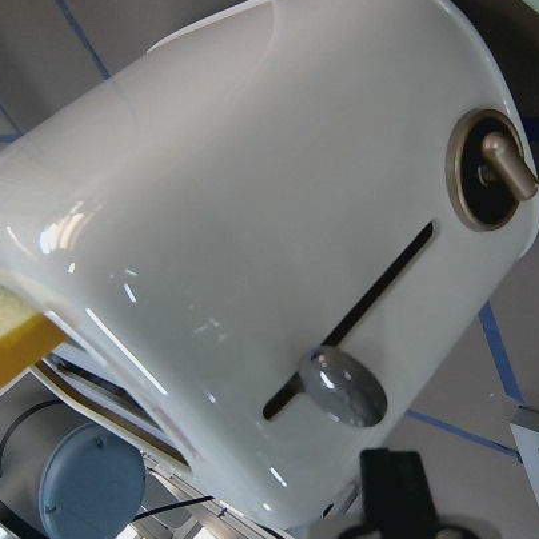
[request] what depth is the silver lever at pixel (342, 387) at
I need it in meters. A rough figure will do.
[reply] Around 0.14 meters.
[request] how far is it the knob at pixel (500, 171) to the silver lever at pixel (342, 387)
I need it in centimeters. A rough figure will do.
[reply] Looks like 9 centimeters.
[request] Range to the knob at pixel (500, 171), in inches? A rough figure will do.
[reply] Estimated at 8 inches.
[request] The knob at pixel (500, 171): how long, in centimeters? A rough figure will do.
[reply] About 4 centimeters, I think.
